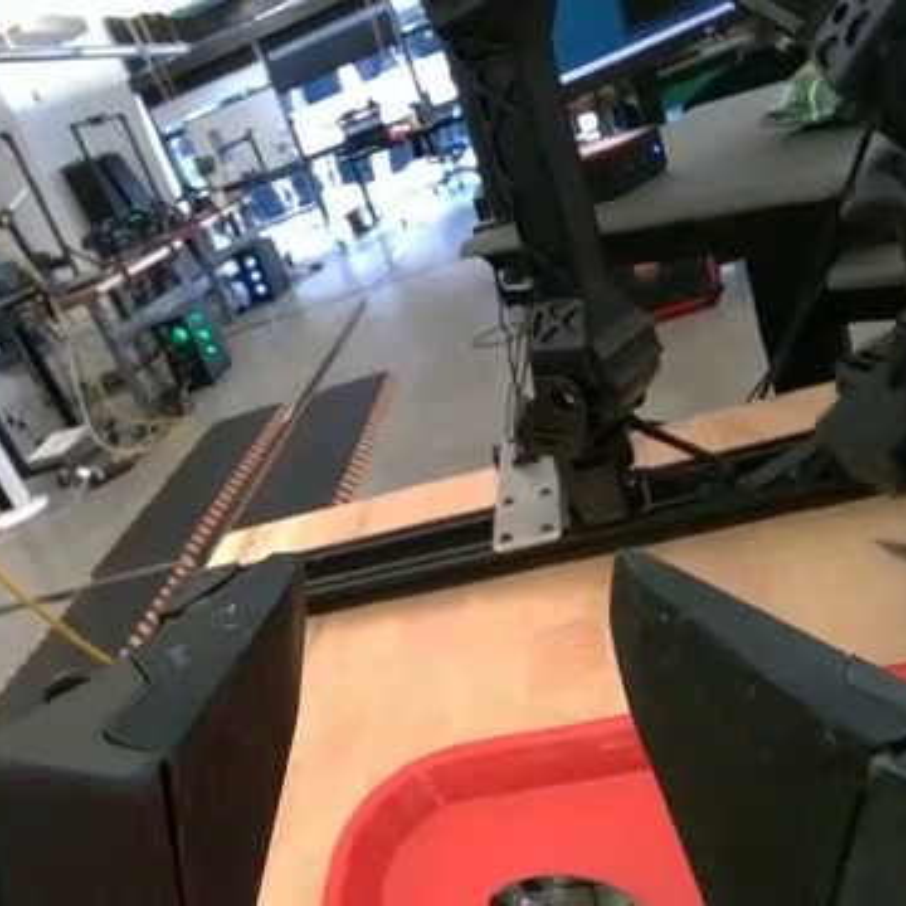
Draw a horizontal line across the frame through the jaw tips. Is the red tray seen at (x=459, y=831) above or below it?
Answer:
below
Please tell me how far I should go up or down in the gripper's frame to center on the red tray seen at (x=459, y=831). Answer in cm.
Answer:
26 down
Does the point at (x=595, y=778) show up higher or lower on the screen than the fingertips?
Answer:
lower
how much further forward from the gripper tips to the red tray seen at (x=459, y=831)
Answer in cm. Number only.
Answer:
22
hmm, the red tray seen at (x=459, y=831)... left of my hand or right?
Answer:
right
